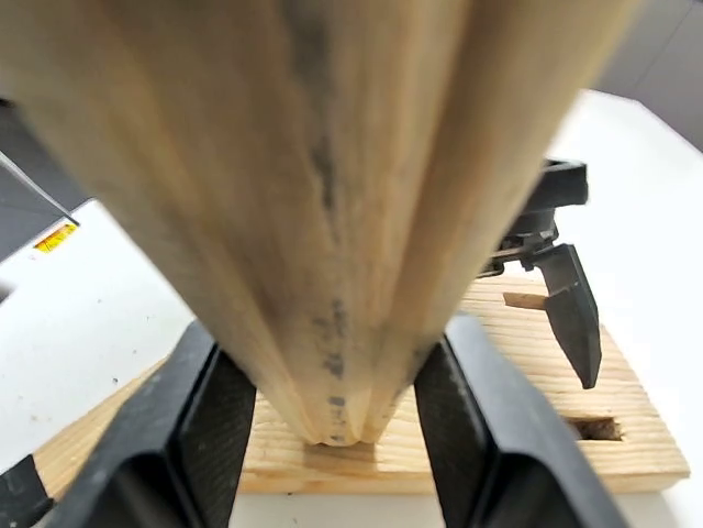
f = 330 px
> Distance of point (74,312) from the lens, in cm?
20.4cm
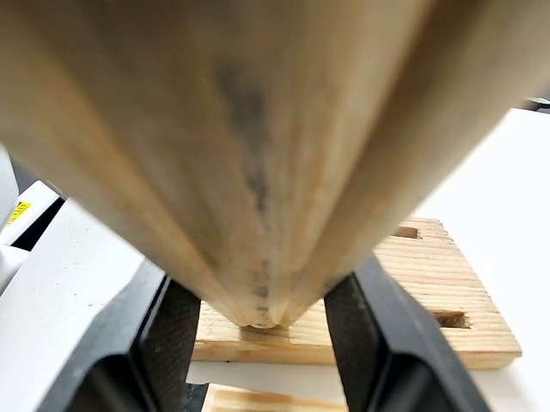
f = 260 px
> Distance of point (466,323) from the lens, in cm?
14.4cm
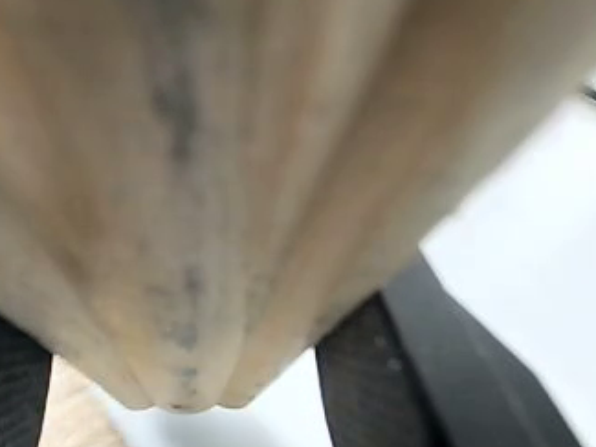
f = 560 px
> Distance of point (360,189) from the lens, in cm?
5.6cm
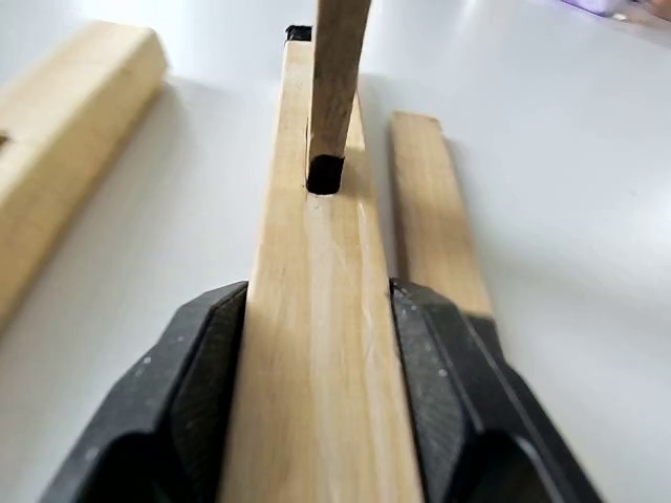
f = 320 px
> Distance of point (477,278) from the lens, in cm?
10.1cm
